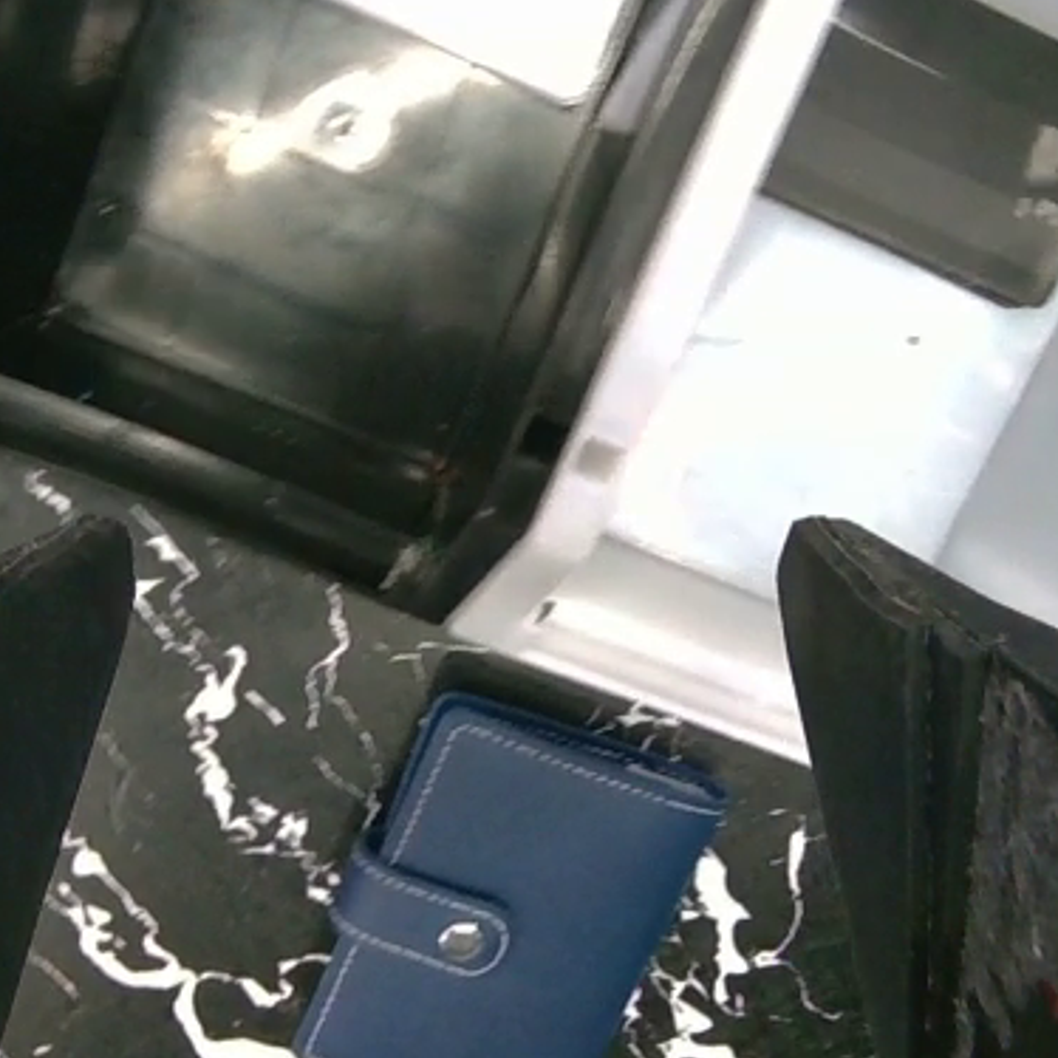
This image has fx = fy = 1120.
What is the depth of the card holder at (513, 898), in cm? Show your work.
True span ≈ 7.9 cm
Opposite edges: (358, 846), (638, 982)
Apparent span = √((638 - 358)² + (982 - 846)²) = 311 px
Distance from the camera = focal length · true span / apparent span = 1120 · 7.9 / 311 = 28.5 cm
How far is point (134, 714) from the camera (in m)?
0.275
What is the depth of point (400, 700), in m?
0.277
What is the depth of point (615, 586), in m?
0.241
